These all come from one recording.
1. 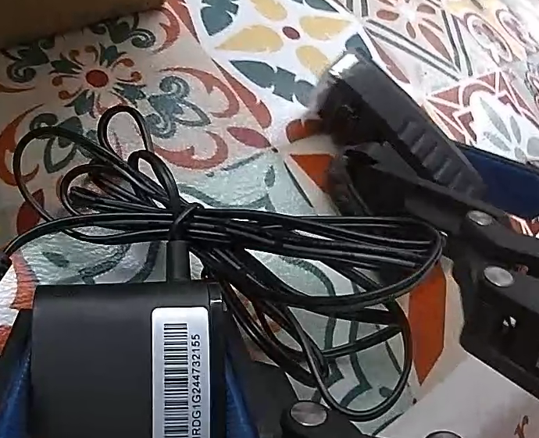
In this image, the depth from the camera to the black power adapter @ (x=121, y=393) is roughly nine centimetres.
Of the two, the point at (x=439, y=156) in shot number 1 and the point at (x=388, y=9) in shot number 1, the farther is the point at (x=388, y=9) in shot number 1.
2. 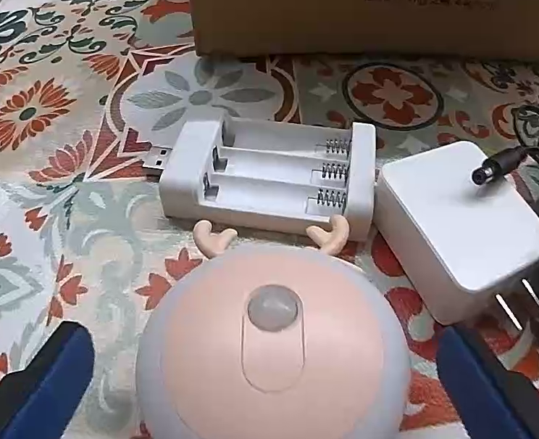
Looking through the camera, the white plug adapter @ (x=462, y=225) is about thirteen centimetres away.
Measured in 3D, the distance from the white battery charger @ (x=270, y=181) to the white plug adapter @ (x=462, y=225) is seven centimetres.
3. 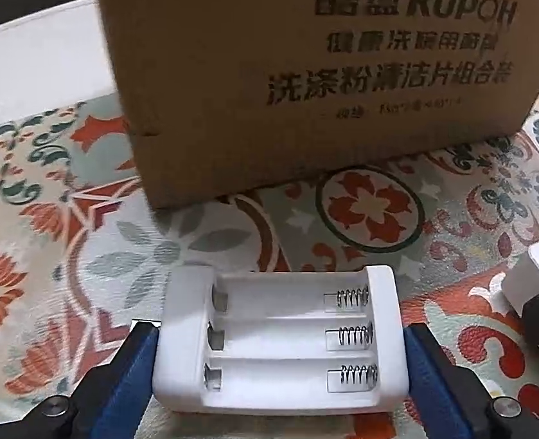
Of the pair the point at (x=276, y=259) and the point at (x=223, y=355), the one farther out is the point at (x=276, y=259).
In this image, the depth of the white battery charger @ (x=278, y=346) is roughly twelve centimetres.
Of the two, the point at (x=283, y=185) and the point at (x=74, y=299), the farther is the point at (x=283, y=185).
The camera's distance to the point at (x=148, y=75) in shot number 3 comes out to twelve centimetres.
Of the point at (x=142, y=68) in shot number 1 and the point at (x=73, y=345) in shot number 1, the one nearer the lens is the point at (x=73, y=345) in shot number 1.
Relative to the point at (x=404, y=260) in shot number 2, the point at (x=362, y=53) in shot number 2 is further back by eight centimetres.
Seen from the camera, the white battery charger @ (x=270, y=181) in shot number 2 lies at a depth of sixteen centimetres.
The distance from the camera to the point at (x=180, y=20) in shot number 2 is twenty-five centimetres.
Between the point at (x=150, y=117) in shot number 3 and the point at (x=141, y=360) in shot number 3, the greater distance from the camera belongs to the point at (x=150, y=117) in shot number 3.
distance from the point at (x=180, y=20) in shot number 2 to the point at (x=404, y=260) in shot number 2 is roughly twenty centimetres
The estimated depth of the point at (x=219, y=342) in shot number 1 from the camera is ten centimetres.
